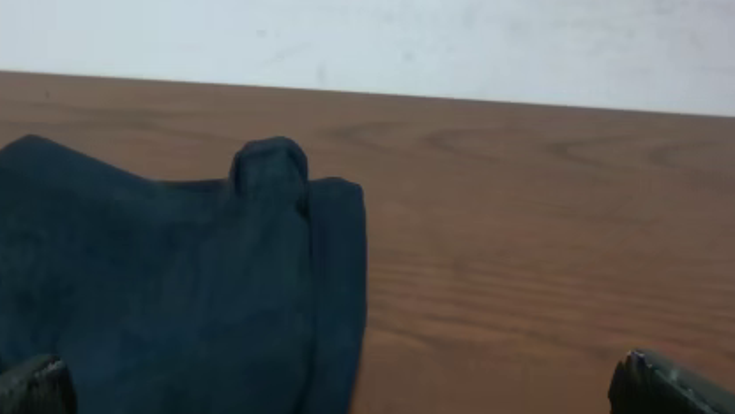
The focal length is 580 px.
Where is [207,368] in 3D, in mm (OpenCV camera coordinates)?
(-72, 72, 256)

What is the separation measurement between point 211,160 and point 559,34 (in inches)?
14.36

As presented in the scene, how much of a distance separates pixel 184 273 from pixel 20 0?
1.475ft

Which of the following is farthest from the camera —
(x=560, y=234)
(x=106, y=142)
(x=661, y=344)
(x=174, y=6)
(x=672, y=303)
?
(x=174, y=6)

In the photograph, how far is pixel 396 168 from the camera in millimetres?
486

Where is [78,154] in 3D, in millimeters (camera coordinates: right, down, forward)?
(-202, -36, 391)

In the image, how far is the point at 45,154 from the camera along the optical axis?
1.243 feet

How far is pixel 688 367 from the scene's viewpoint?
32.7 centimetres

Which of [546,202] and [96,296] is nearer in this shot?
[96,296]

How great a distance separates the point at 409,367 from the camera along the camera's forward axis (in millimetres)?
313

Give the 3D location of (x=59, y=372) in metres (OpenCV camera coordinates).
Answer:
(-0.049, 0.026, 0.090)

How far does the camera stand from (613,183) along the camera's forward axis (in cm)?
48.9

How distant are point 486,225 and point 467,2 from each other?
255 mm

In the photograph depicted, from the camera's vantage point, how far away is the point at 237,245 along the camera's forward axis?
12.56 inches

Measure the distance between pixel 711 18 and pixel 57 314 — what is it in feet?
2.021

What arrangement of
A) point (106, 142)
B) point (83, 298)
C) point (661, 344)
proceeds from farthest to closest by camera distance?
point (106, 142)
point (661, 344)
point (83, 298)

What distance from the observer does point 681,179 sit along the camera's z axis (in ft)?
1.646

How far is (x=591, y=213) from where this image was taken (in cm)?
45.0

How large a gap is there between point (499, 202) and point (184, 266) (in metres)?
0.247

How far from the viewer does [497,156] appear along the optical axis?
51.4 cm

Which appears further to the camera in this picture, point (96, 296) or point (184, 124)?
point (184, 124)

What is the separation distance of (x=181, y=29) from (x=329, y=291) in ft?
1.302

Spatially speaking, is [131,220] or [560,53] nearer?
[131,220]
